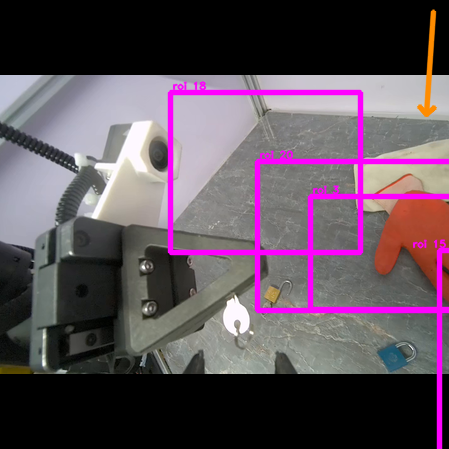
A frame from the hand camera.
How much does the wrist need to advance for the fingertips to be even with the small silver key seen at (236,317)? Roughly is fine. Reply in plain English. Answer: About 0.02 metres along the axis.
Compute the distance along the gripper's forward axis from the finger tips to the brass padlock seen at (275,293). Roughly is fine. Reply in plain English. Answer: 0.25 metres in the pointing direction.
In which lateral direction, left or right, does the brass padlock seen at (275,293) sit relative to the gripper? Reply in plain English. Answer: For the brass padlock seen at (275,293), it's right.
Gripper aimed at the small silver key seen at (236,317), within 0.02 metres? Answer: Yes.
